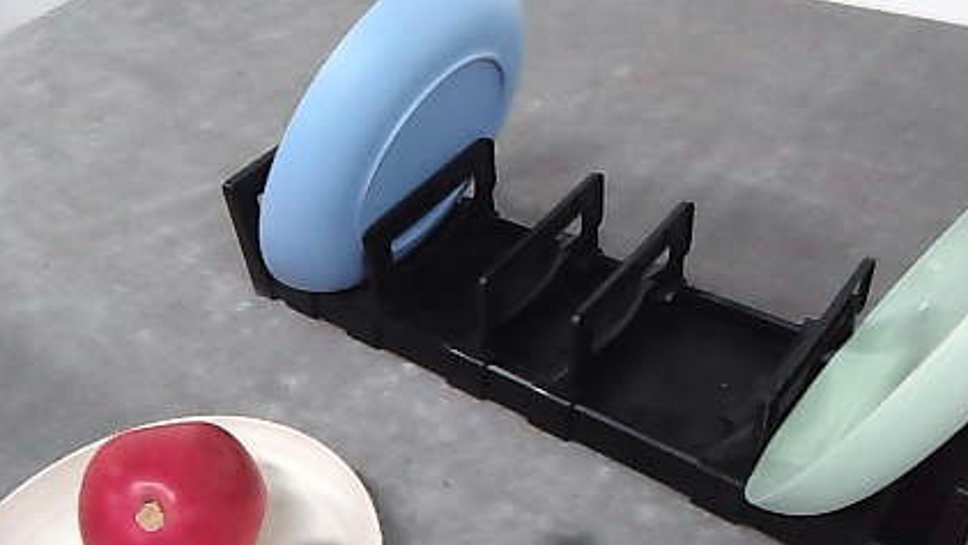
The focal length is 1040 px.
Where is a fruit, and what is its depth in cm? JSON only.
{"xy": [173, 495], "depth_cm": 41.9}
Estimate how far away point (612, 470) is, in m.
0.494
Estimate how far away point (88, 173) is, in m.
0.755
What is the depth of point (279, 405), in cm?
55.5
